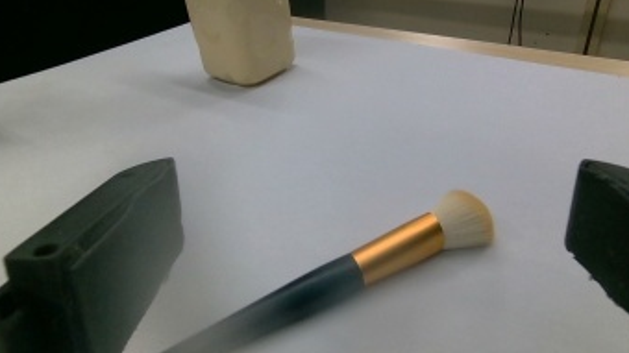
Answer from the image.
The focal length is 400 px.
How must the gold ferrule at (411, 243) translate in the camera frame (left/right, up/down, forward/back) to arrive where the makeup brush at (452, 228) is? Measure in cm. Positive means right and up and forward.
2.1, 0.6, 0.5
Do you think the gold ferrule is narrow enough for the gripper fingers if they open to 3 centimetres? Yes or no?
yes
